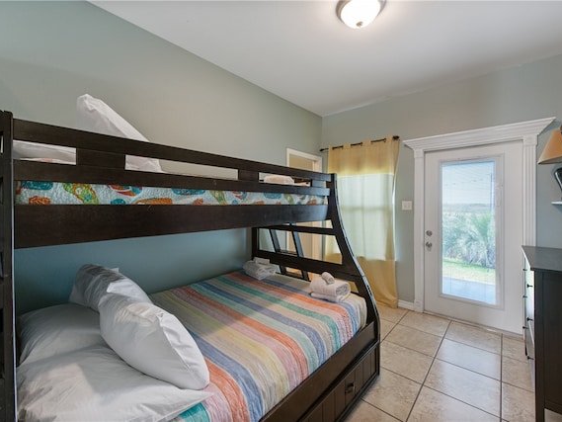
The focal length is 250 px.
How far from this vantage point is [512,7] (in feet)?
5.37

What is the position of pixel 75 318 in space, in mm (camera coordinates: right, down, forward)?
(-955, 500, 1154)

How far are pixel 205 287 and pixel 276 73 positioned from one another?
215cm

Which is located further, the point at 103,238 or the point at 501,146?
the point at 501,146

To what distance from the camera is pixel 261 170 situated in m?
1.40

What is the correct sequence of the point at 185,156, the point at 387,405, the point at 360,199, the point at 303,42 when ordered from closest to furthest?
the point at 185,156 → the point at 387,405 → the point at 303,42 → the point at 360,199

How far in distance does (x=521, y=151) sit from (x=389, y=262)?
1.65 meters

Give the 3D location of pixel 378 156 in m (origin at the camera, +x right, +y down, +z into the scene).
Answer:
(1.21, -0.67, 3.07)

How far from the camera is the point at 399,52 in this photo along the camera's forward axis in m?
2.14

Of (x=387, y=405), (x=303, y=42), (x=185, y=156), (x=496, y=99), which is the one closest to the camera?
(x=185, y=156)

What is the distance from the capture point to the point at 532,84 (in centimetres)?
224

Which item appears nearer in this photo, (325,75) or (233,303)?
(233,303)

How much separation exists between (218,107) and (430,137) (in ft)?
7.47

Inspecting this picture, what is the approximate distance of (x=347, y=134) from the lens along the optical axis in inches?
134

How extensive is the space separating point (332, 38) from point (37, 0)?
1939mm

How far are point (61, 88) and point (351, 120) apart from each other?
9.73 feet

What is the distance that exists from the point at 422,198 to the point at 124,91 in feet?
9.93

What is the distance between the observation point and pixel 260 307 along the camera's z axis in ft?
5.40

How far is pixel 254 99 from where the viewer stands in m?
2.75

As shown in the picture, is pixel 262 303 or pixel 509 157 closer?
pixel 262 303

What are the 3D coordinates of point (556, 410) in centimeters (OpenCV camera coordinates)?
(155, 112, 139)

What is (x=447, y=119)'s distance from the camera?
2654 millimetres

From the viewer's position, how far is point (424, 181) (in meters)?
2.83
